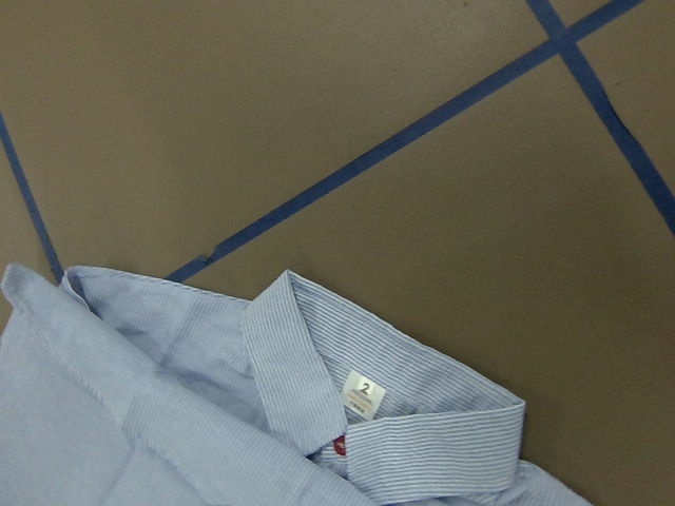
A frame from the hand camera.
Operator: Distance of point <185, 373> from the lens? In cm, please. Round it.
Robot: 34 cm
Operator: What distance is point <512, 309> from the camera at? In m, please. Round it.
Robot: 0.28 m
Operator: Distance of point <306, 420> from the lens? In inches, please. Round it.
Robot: 12 in
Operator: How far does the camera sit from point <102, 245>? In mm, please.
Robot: 370 mm
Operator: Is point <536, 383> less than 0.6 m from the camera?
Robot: Yep
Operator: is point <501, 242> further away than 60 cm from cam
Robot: Nope
